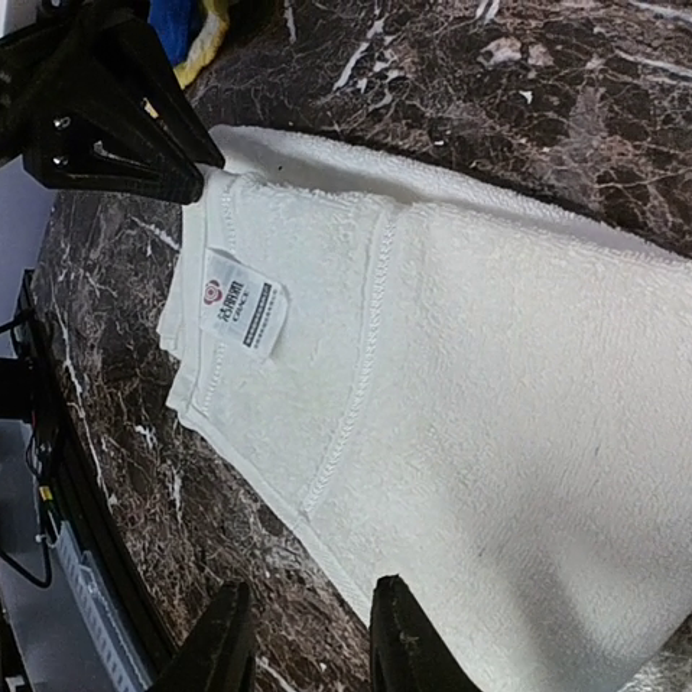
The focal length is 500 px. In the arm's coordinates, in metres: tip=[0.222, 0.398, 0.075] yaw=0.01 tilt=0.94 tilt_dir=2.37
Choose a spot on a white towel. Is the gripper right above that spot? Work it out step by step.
White towel: at (515, 408)
Spot straight below the gripper: (442, 548)
Gap right in the picture ≈ 0.023 m
Gap up in the picture ≈ 0.040 m
Picture right, in the arm's axes = (cos(yaw), sin(yaw)) = (cos(0.01), sin(0.01)) = (1.000, 0.010)
Picture up, in the arm's axes = (-sin(yaw), cos(yaw)) = (-0.010, 1.000)
Move = gap right * picture right + gap up * picture up = 0.023 * (1.000, 0.010) + 0.040 * (-0.010, 1.000) = (0.023, 0.040) m
Goal = tip + move = (0.222, 0.398) + (0.023, 0.040) = (0.245, 0.438) m
Length of the move = sqrt(0.023^2 + 0.040^2) = 0.046 m
Lined up (within 0.02 m)? 0.046 >= 0.02, so no
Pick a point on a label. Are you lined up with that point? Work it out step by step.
Label: at (244, 306)
Spot straight below the gripper: (442, 548)
Gap right in the picture ≈ -0.082 m
Gap up in the picture ≈ 0.083 m
Picture right, in the arm's axes = (cos(yaw), sin(yaw)) = (cos(0.01), sin(0.01)) = (1.000, 0.010)
Picture up, in the arm's axes = (-sin(yaw), cos(yaw)) = (-0.010, 1.000)
Move = gap right * picture right + gap up * picture up = -0.082 * (1.000, 0.010) + 0.083 * (-0.010, 1.000) = (-0.083, 0.082) m
Goal = tip + move = (0.222, 0.398) + (-0.083, 0.082) = (0.139, 0.480) m
Length of the move = sqrt((-0.083)^2 + 0.082^2) = 0.117 m
Lined up (within 0.02 m)? 0.117 >= 0.02, so no
